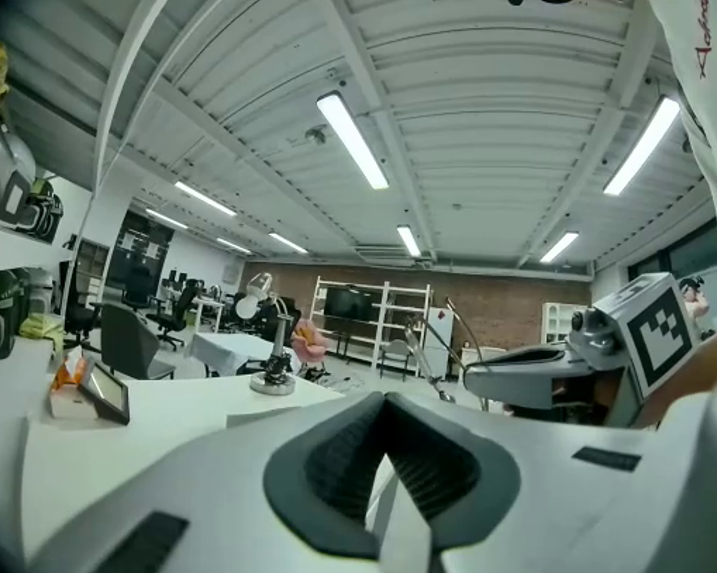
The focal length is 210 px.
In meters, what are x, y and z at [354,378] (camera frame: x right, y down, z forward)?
(-0.093, 1.572, 3.490)

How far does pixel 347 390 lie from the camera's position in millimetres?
2838

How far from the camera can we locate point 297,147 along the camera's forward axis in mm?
2323

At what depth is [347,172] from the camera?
2.678 m

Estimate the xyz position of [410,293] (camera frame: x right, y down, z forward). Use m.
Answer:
(1.192, 0.163, 4.762)

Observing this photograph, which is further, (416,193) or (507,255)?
(507,255)

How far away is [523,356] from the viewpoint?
0.166 meters

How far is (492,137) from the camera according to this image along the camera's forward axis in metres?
1.560

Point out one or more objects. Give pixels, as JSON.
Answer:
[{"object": "flat grey glasses case", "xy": [266, 413]}]

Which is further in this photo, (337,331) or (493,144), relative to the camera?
(337,331)

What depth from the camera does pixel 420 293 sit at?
4.642 metres

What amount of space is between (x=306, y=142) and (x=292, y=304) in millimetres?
2072

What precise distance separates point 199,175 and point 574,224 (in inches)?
244.55

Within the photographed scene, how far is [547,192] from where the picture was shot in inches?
75.98

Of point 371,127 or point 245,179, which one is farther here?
point 245,179

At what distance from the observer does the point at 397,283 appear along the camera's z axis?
4.999 metres

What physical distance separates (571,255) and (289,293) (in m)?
6.847

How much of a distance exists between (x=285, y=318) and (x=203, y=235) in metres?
5.468
